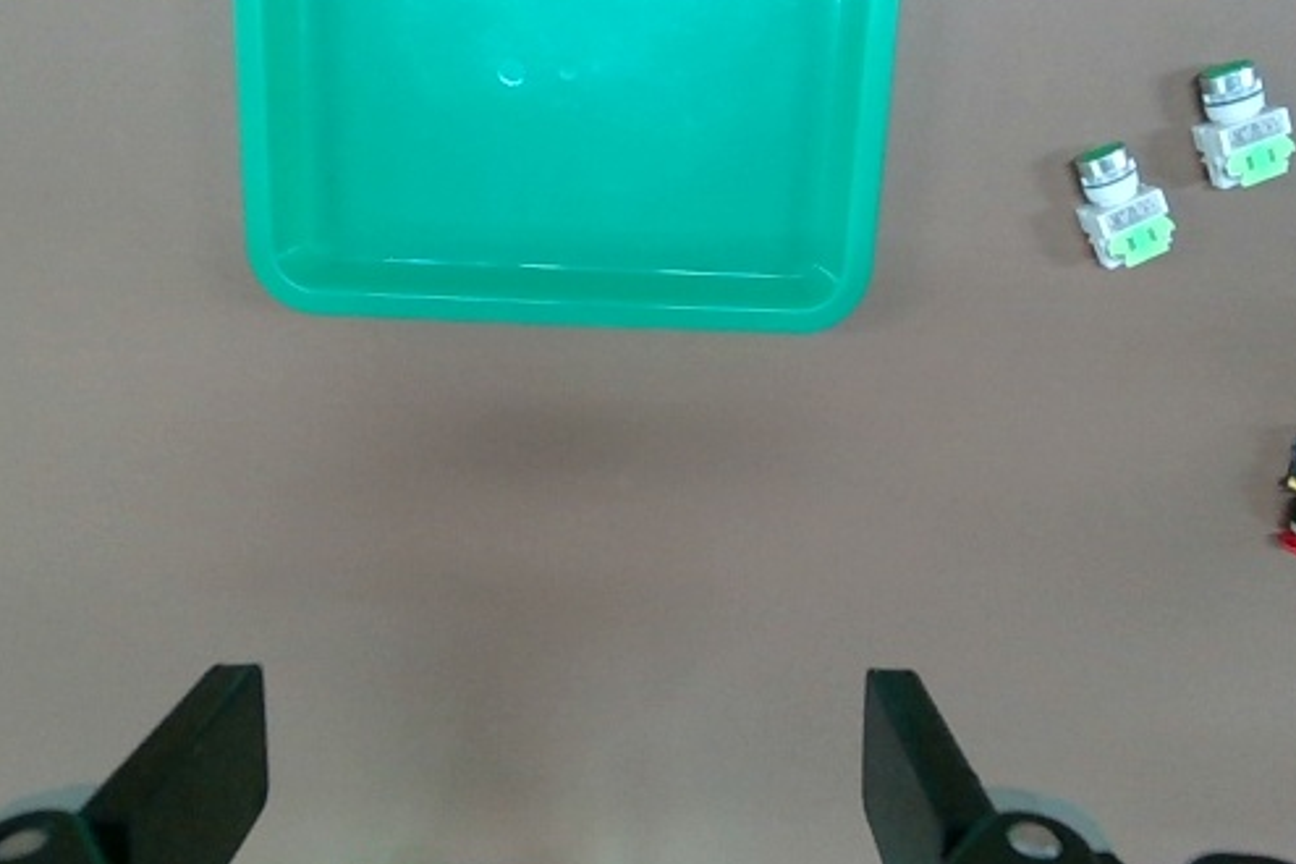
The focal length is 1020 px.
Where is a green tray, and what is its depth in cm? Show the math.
Pixel: (574, 53)
Endpoints: (236, 45), (890, 71)
Size in pixels = √((890 - 236)² + (71 - 45)²) = 655 px
Actual size ≈ 33.2 cm
Depth = focal length × actual size / size in pixels = 1020 × 33.2 / 655 = 51.7 cm
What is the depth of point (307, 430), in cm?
59.2
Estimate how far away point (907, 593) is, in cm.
62.4
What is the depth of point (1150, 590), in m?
0.625
